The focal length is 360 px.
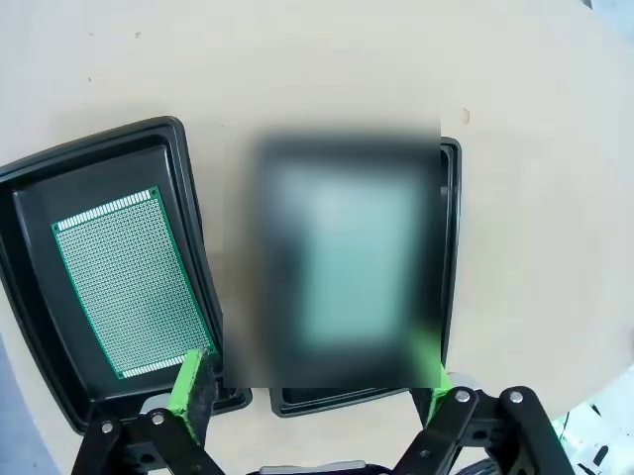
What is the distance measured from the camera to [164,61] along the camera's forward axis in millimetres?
191

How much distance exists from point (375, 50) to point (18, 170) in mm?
246

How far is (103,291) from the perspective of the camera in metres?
0.207

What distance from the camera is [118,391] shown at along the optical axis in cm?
22.2

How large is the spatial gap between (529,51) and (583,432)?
2.834 ft

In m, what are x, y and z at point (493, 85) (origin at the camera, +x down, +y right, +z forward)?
(-0.134, 0.152, 0.261)

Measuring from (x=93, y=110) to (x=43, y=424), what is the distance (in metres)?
0.255

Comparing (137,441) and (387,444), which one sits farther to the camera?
(387,444)

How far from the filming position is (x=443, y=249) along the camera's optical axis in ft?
0.810

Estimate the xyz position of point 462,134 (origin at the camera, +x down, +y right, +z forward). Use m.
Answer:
(-0.086, 0.116, 0.261)

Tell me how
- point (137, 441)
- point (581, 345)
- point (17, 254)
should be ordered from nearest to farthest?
point (137, 441), point (17, 254), point (581, 345)

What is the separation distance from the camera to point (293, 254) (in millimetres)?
125

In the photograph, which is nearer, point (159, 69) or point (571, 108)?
point (159, 69)

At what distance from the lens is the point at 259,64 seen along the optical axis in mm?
208

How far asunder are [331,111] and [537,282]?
274mm

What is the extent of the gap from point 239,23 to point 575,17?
0.387 m

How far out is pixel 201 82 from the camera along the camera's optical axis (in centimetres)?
20.1

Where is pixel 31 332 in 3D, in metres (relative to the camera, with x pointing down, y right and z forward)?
(0.057, -0.181, 0.170)

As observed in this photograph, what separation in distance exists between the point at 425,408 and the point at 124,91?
0.754 ft

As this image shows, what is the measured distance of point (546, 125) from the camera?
0.289m

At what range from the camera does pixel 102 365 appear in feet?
0.706

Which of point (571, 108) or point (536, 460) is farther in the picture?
point (571, 108)

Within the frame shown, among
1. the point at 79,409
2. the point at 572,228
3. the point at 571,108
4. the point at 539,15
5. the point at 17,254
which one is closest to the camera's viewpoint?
the point at 17,254
